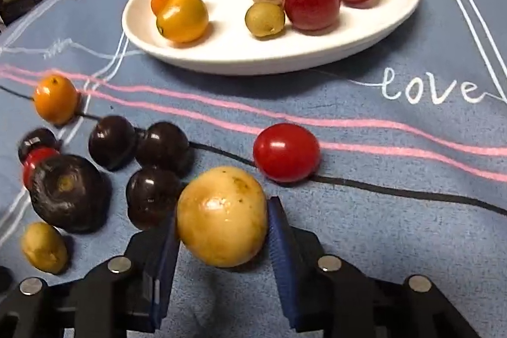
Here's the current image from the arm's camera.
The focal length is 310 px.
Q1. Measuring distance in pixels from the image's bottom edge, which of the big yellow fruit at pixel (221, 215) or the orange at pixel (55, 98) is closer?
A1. the big yellow fruit

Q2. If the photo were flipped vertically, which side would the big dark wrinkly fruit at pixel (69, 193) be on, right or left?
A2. left

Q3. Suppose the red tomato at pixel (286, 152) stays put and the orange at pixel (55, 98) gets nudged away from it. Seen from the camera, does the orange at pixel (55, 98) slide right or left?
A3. left

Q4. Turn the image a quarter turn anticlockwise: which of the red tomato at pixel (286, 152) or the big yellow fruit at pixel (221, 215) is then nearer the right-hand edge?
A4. the big yellow fruit

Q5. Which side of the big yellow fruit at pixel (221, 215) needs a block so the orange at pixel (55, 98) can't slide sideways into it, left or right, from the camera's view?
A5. left

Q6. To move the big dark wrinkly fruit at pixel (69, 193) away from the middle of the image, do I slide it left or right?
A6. left

